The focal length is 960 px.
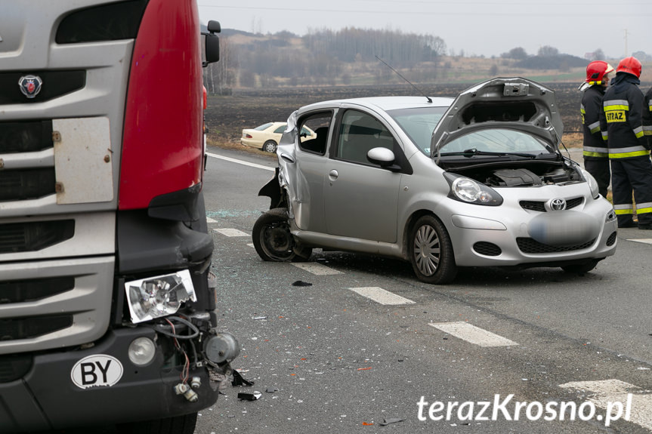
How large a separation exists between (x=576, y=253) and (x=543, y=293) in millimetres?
590

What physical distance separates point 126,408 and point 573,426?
2291 millimetres

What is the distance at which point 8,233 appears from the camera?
3410mm

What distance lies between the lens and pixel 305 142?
33.7ft

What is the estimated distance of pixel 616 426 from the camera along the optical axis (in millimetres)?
4676

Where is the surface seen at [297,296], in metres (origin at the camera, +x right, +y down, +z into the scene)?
(-0.25, 0.69, 8.34)

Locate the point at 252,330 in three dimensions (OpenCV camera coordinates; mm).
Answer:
(-533, 830, 6984)

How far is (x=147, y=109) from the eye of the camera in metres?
3.47

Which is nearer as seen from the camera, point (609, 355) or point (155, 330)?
point (155, 330)

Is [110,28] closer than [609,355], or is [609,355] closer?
[110,28]

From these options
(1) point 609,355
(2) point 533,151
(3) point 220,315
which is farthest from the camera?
(2) point 533,151

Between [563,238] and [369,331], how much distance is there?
8.26ft

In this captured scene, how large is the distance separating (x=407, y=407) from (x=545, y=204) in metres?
3.93

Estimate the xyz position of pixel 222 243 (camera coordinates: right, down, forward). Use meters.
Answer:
(-1.27, 0.33, 11.81)

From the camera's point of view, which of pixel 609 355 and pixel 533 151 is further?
pixel 533 151

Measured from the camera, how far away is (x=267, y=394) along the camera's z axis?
5.34 meters

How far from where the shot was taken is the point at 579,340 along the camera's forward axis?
21.4 ft

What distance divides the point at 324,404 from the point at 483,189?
3.90m

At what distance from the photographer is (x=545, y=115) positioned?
9.44 meters

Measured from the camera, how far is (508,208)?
27.7 feet

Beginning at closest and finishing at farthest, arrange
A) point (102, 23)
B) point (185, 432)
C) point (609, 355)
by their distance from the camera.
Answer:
point (102, 23) → point (185, 432) → point (609, 355)

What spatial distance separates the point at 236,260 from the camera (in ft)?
34.6

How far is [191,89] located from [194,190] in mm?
382
